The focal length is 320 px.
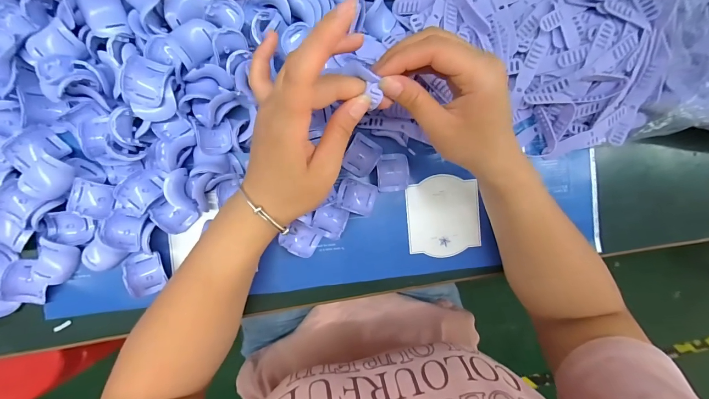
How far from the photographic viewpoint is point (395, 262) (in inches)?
13.22

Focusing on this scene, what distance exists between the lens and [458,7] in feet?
1.027

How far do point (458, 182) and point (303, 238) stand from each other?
167mm

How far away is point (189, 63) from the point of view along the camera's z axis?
0.866 ft

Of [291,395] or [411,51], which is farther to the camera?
[291,395]

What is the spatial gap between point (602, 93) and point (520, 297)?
0.711 feet

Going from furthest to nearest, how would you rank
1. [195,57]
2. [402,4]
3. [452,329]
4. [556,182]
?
[452,329], [556,182], [402,4], [195,57]

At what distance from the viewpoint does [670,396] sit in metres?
0.227

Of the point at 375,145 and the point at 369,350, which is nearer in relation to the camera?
the point at 375,145

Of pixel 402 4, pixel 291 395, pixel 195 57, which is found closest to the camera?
pixel 291 395

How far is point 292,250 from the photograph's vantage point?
11.93 inches

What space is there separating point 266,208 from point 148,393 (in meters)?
0.174

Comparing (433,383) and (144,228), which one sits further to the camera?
(144,228)

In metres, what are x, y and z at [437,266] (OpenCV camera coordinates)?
(0.087, 0.070, 0.337)

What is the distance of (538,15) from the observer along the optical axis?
0.991 feet

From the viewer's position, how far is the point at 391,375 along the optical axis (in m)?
0.250

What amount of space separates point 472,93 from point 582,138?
0.687 feet

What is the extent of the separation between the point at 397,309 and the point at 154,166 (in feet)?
1.045

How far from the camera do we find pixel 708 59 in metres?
0.333

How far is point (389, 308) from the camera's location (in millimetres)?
416

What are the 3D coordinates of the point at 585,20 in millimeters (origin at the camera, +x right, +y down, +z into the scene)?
(217, -168, 302)

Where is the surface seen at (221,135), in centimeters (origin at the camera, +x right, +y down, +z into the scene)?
(-12.0, -5.8, 29.2)

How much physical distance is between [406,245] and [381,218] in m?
0.038
